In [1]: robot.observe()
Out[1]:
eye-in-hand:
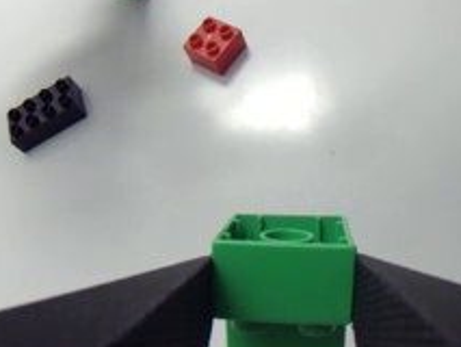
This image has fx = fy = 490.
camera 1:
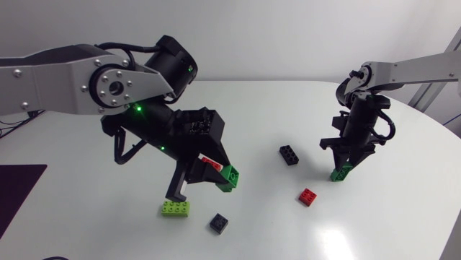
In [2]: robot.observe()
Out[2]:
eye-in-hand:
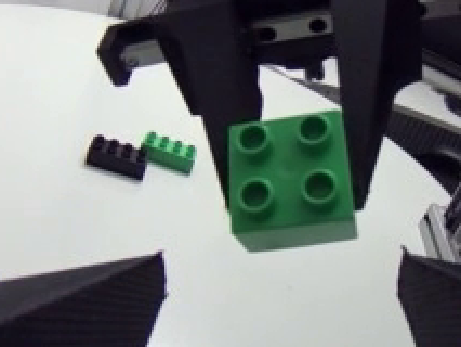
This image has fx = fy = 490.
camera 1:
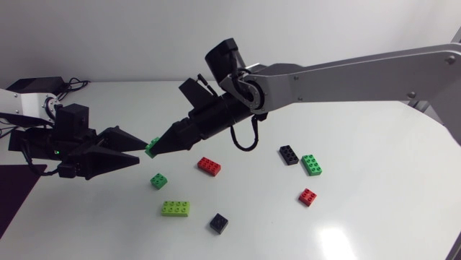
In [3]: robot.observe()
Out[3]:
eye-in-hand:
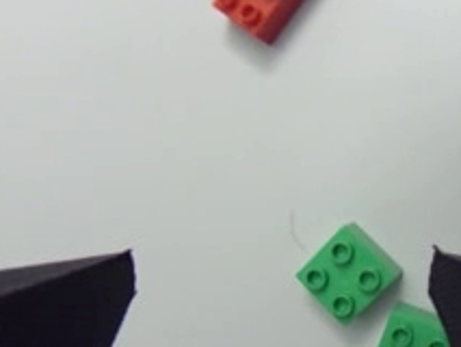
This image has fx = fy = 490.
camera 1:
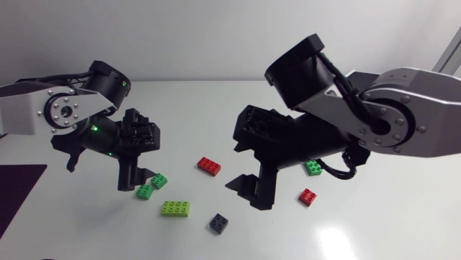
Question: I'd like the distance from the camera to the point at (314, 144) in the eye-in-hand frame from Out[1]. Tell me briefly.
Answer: Around 309 mm.

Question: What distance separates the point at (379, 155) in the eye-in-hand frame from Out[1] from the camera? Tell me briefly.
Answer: Roughly 294 mm from the viewpoint.

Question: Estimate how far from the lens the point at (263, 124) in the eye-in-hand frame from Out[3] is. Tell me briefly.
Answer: About 237 mm.

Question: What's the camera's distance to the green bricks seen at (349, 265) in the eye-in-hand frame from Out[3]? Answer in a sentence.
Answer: The camera is 197 mm from the green bricks seen at (349, 265) in the eye-in-hand frame from Out[3].

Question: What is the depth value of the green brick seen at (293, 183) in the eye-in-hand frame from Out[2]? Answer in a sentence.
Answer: The camera is 124 mm from the green brick seen at (293, 183) in the eye-in-hand frame from Out[2].

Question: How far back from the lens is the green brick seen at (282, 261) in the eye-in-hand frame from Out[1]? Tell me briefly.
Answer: Estimated at 105 mm.

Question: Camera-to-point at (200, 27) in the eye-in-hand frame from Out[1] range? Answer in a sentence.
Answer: The camera is 348 mm from the point at (200, 27) in the eye-in-hand frame from Out[1].

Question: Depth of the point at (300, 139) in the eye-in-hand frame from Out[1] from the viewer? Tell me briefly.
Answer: 313 mm or so.

